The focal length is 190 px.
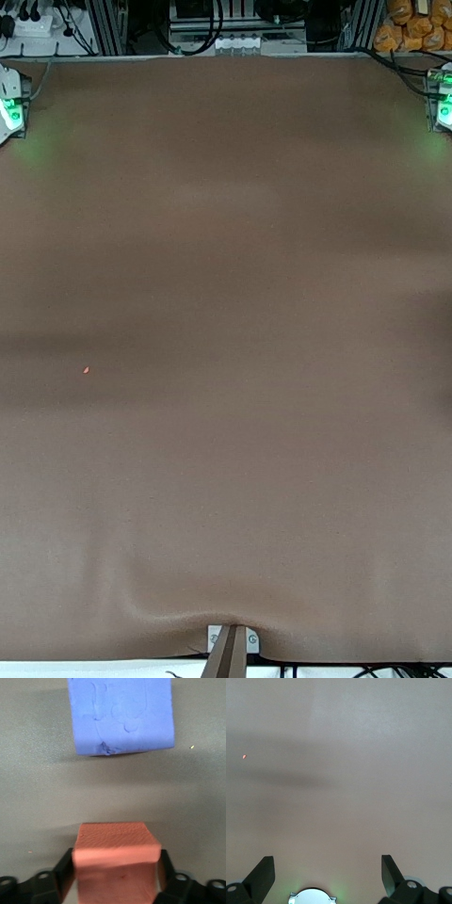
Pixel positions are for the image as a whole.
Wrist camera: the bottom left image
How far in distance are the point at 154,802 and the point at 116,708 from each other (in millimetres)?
100

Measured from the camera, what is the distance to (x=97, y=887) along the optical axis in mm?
130

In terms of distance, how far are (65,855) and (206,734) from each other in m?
0.163

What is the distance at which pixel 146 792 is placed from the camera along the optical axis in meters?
0.181

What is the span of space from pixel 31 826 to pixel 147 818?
0.362 ft

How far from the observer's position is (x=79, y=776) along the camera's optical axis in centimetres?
17.7

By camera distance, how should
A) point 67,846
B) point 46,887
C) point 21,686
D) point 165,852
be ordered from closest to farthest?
1. point 46,887
2. point 165,852
3. point 21,686
4. point 67,846

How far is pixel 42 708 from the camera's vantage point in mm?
167

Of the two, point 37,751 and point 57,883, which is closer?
point 57,883

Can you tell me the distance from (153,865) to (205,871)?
0.344 feet

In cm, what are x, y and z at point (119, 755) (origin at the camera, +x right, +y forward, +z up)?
(0.6, 17.5, 3.3)

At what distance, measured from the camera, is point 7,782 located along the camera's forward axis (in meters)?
0.176

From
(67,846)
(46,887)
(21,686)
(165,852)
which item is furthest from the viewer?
(67,846)

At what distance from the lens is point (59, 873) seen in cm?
12.3

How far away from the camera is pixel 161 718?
11.4 cm

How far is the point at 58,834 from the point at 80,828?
29 mm

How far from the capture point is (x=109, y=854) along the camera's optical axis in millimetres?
126

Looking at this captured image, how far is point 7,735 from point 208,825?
0.680 feet

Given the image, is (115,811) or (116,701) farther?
(115,811)

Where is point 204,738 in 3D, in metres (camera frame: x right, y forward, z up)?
(0.087, 0.174, 0.050)

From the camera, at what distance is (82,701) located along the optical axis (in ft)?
0.367

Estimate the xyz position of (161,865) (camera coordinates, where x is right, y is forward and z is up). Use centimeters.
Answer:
(3.4, 12.9, -5.2)

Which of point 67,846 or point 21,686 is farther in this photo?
point 67,846
